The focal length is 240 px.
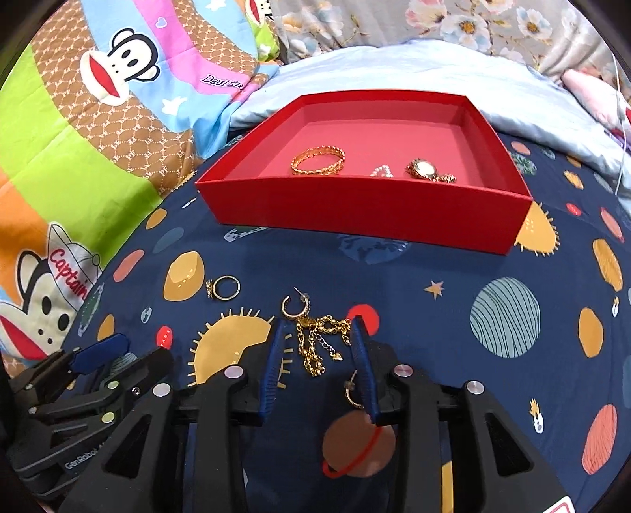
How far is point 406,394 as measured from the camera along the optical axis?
0.221 ft

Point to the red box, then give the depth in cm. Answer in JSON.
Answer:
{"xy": [355, 213], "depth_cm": 14.9}

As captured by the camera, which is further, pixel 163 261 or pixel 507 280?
pixel 163 261

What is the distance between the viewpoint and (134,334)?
0.16 meters

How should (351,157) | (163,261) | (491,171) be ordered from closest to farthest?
1. (491,171)
2. (163,261)
3. (351,157)

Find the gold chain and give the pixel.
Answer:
(319, 343)

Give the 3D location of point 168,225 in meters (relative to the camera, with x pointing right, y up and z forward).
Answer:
(-0.174, 0.048, 0.247)

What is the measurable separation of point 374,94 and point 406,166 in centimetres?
14.9

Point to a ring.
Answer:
(223, 287)

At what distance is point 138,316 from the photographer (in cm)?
16.8

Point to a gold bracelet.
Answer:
(318, 160)

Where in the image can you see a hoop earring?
(295, 307)

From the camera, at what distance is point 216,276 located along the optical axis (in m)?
0.17

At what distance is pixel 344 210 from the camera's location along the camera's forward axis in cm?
15.0

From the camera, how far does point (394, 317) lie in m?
0.13

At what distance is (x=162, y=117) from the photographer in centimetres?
33.8

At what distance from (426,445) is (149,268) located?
0.25m

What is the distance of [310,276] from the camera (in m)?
0.15

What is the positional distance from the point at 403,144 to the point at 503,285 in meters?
0.19

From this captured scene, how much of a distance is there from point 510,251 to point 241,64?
27.33 inches

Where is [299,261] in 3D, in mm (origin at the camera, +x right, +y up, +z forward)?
(-11, 3, 164)

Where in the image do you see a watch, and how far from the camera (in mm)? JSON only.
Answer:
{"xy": [427, 170], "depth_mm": 187}

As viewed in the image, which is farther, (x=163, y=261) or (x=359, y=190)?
(x=163, y=261)
